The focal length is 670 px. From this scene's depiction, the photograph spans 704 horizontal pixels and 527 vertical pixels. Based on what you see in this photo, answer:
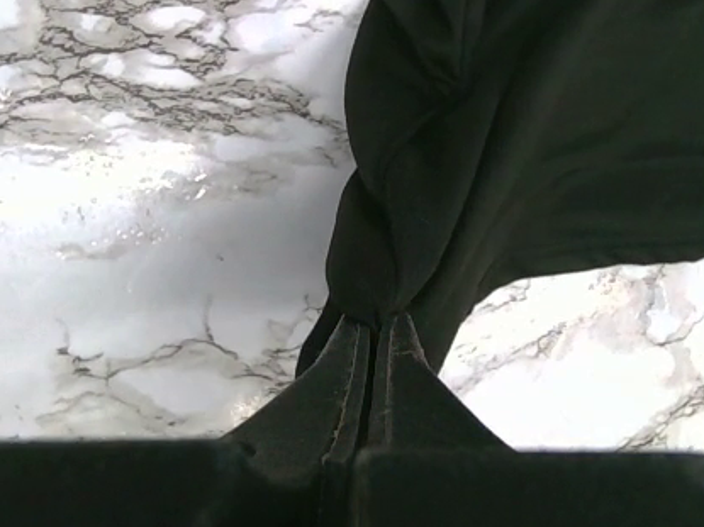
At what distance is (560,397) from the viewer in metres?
0.31

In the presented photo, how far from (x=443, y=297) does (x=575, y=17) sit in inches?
5.41

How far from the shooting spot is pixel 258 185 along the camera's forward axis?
0.27m

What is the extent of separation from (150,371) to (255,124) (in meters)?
0.11

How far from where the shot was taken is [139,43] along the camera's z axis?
25.6cm

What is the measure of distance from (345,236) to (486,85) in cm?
9.1

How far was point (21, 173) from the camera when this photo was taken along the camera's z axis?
0.25 meters

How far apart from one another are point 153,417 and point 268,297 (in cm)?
6.4

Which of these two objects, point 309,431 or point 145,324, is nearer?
point 309,431

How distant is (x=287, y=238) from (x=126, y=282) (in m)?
0.06

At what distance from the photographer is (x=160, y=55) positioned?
0.847 feet

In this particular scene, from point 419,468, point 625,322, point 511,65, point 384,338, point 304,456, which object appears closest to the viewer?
point 419,468

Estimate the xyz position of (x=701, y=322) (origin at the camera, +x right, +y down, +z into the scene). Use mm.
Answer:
(181, 31, 329)

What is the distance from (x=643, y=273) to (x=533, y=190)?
78mm

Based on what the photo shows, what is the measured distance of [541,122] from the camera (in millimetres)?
285

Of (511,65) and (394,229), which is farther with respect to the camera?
(511,65)

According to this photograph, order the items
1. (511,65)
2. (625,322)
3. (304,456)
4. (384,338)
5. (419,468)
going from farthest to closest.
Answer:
(625,322) > (511,65) > (384,338) > (304,456) > (419,468)

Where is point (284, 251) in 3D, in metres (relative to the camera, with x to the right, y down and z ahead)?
(-0.027, -0.005, 0.276)

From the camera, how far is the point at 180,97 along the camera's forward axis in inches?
10.29

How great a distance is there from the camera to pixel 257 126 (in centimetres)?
26.9

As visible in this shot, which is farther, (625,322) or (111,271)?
(625,322)

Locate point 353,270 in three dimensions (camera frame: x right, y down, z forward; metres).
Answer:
(0.001, 0.002, 0.264)

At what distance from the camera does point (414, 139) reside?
0.28 meters
